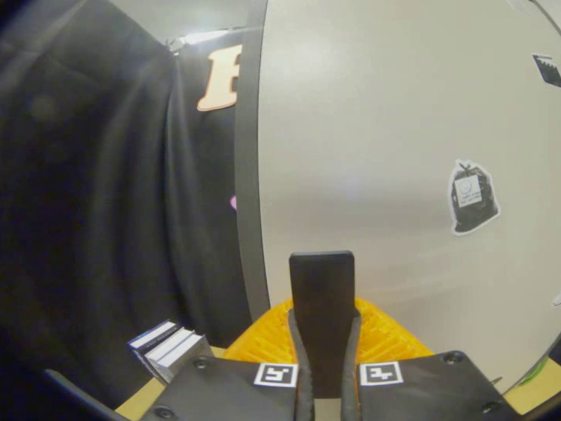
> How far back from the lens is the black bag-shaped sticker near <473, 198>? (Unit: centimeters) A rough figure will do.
12cm
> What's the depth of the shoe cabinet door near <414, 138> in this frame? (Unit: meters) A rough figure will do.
0.13m
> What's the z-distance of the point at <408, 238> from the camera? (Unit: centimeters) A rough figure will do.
13cm
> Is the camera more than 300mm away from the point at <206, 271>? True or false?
true
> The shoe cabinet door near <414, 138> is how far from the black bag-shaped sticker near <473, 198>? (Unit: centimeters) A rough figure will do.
6cm
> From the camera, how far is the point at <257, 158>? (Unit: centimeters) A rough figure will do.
15cm
